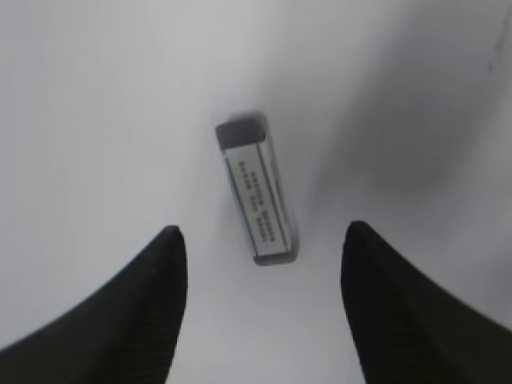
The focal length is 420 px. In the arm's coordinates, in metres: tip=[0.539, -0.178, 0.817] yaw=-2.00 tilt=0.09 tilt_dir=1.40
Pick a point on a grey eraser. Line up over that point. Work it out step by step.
Grey eraser: at (255, 193)
Where the gripper would land: (270, 204)
Error right in the picture ≈ -0.005 m
Error up in the picture ≈ 0.004 m
Picture right, in the arm's axes = (cos(yaw), sin(yaw)) = (cos(-2.00), sin(-2.00)) = (-0.416, -0.909)
Picture up, in the arm's axes = (-sin(yaw), cos(yaw)) = (0.909, -0.416)
Move = error right · picture right + error up · picture up = -0.005 · (-0.416, -0.909) + 0.004 · (0.909, -0.416) = (0.006, 0.003) m
Target = tip + move = (0.539, -0.178) + (0.006, 0.003) = (0.545, -0.175) m
Distance to move = √(0.006² + 0.003²) = 0.007 m
Lined up before the move (within 0.02 m)? 0.007 < 0.02, so yes
